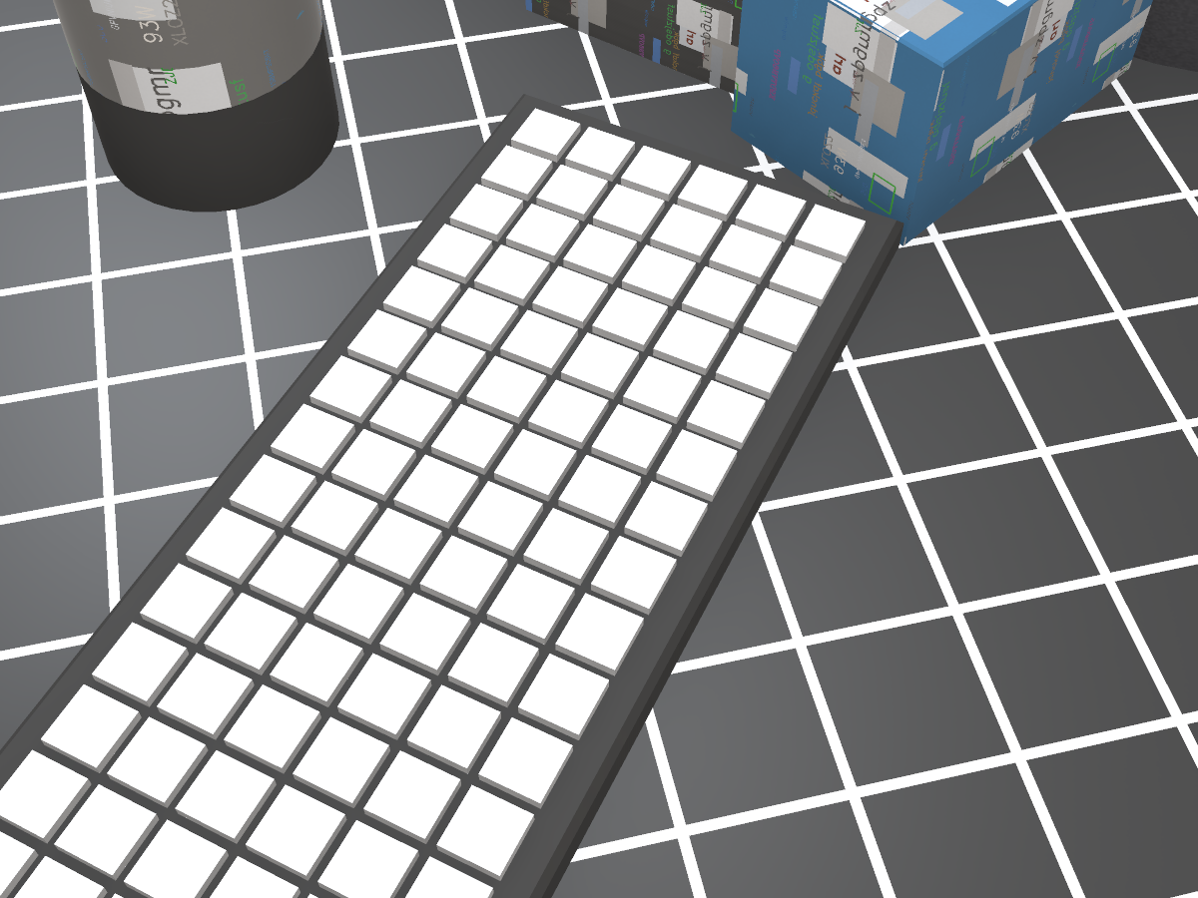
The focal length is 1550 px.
Query: I want to know how far the keyboard at <453, 542> is from the camera. Use meters.
Result: 0.393 m
Query: I want to know how far the point at <821, 267> is from the camera. Use meters.
Result: 0.449 m
Query: I want to know how far the point at <233, 877> is from the camera. Use meters.
Result: 0.340 m
